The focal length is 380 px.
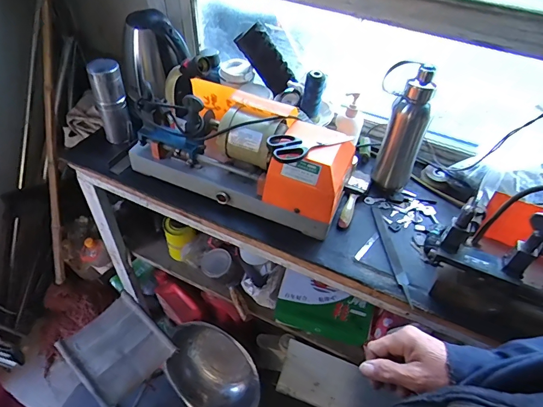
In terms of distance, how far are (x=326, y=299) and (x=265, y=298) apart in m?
0.160

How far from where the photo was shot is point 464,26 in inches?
22.08

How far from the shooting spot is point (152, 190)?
78.6cm

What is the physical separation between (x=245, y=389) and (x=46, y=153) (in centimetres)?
92.5

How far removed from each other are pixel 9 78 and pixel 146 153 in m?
0.565

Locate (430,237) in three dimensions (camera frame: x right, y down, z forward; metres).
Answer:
(0.294, 0.062, 0.700)

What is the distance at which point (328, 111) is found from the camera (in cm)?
84.2

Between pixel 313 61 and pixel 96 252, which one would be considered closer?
pixel 313 61

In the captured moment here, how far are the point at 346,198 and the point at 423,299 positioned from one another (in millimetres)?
237

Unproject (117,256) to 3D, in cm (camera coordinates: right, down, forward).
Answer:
(-43.6, 15.0, 106.9)

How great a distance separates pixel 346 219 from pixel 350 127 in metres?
0.201

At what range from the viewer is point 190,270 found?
1.049 metres

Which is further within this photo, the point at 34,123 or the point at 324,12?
the point at 34,123

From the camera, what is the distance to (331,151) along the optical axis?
2.159 feet

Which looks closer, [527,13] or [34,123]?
[527,13]

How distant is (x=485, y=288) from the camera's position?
1.970 ft

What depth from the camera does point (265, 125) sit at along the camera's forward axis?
0.686 meters

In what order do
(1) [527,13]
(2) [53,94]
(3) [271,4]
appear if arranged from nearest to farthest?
(1) [527,13] < (3) [271,4] < (2) [53,94]

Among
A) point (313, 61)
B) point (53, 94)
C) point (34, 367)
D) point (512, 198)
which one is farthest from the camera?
point (34, 367)

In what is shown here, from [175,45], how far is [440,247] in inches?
25.12

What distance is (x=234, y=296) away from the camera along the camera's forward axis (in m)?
1.018

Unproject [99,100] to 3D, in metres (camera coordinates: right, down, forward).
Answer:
(-0.353, -0.213, 0.779)

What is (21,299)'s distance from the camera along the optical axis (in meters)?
1.225
